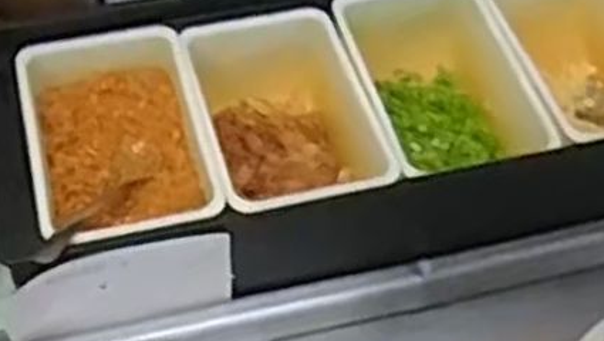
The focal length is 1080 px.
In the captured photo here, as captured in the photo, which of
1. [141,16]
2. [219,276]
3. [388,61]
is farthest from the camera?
[388,61]

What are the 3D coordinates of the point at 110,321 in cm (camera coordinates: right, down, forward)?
(-9.8, 7.7, 55.7)

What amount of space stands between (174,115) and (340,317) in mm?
143

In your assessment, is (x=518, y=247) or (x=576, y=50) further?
(x=576, y=50)

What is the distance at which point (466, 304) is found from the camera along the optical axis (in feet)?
1.96

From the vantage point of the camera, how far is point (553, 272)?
593 mm

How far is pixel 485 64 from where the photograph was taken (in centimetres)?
64.2

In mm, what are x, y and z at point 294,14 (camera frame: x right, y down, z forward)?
(-4, -91, 630)

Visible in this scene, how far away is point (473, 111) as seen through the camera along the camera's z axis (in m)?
0.64

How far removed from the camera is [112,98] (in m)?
0.60

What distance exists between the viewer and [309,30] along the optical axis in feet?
2.09

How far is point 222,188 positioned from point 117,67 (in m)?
0.12

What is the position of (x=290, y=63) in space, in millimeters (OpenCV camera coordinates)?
(-7, -64, 642)

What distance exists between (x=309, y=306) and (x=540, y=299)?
12.6 cm

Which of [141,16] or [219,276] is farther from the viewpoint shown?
[141,16]

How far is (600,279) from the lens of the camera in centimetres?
59.6

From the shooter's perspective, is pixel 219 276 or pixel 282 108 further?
pixel 282 108

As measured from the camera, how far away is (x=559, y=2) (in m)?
0.67

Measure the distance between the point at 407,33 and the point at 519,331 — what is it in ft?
0.65

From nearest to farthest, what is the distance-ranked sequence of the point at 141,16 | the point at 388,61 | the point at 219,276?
the point at 219,276, the point at 141,16, the point at 388,61

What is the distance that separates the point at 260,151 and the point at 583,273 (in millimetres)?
192

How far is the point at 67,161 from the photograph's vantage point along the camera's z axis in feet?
1.88

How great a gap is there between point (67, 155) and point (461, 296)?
0.23 metres
